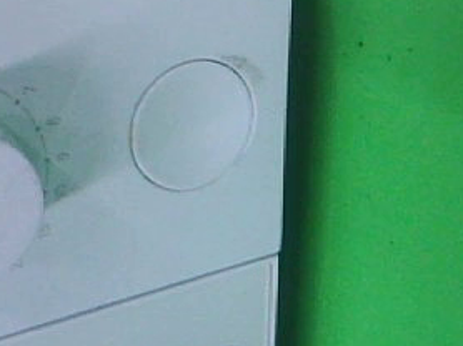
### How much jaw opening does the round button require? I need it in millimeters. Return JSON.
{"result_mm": 35}

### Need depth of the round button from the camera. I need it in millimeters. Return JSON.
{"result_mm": 205}

